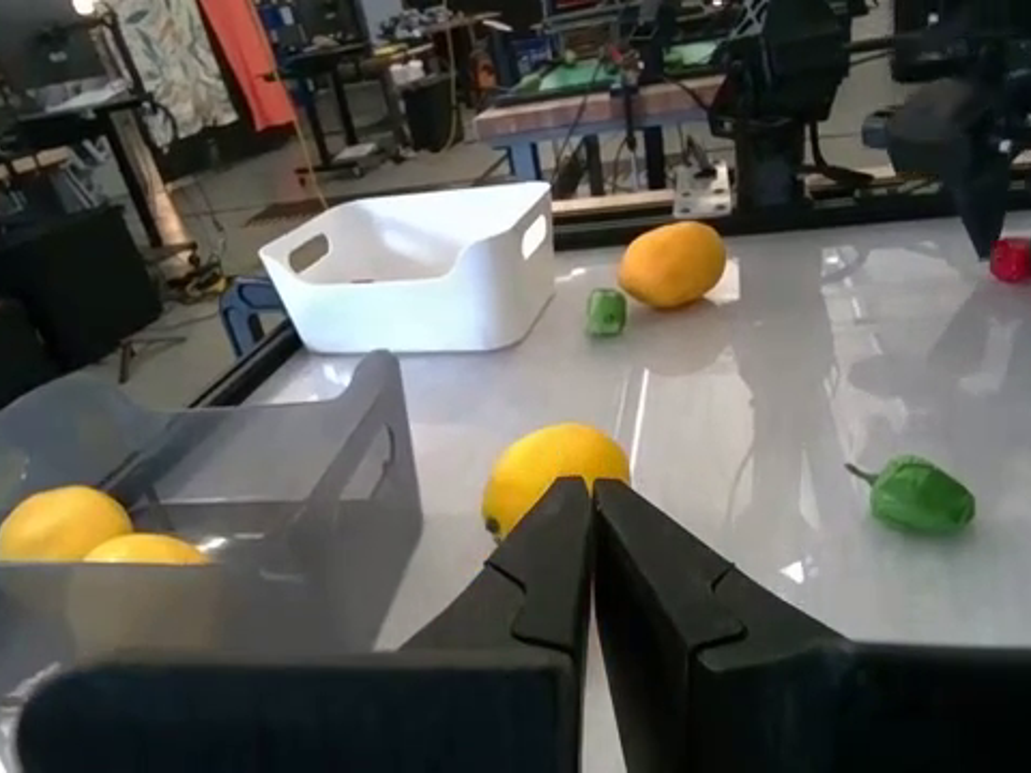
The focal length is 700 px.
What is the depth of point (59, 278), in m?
2.916
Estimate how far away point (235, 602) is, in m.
0.212
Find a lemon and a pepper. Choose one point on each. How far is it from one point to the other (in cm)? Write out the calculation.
Lemon: pixel (565, 449), depth ≈ 28.0 cm
Pepper: pixel (920, 497), depth ≈ 26.1 cm
Difference in the image plane ≈ 13.4 cm
Depth difference = 28.0 - 26.1 = 1.9 cm
Total distance = √(difference in the image plane² + depth difference²) = √(13.4² + 1.9²) = 13.5 cm
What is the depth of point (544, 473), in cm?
27.4
